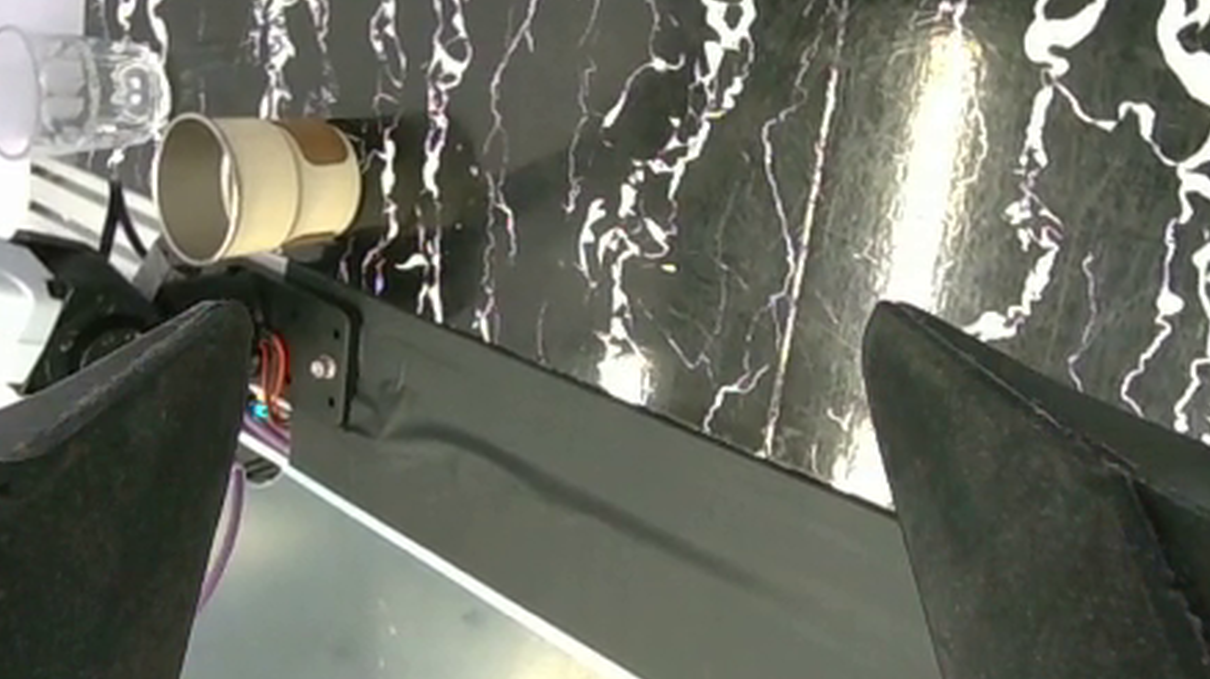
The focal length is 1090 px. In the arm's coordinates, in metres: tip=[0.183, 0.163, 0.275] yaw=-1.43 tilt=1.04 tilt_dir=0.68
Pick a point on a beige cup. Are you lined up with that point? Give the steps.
Beige cup: at (252, 189)
Going straight down, the gripper lands at: (1097, 218)
Offset right in the picture ~ -0.367 m
Offset up in the picture ~ 0.006 m
Picture right, in the arm's axes = (cos(yaw), sin(yaw)) = (cos(-1.43), sin(-1.43)) = (0.140, -0.990)
Picture up, in the arm's axes = (-sin(yaw), cos(yaw)) = (0.990, 0.140)
Move = offset right * picture right + offset up * picture up = -0.367 * (0.140, -0.990) + 0.006 * (0.990, 0.140) = (-0.045, 0.364) m
Goal = tip + move = (0.183, 0.163) + (-0.045, 0.364) = (0.138, 0.527) m
Length of the move = sqrt((-0.045)**2 + 0.364**2) = 0.367 m
Lined up (within 0.02 m)? 0.367 >= 0.02, so no
